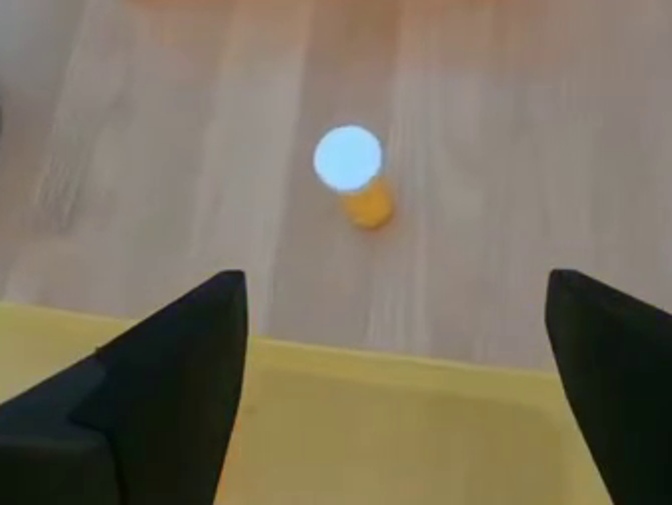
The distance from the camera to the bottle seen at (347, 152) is 24.8 centimetres.
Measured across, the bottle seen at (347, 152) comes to 2.1 centimetres.
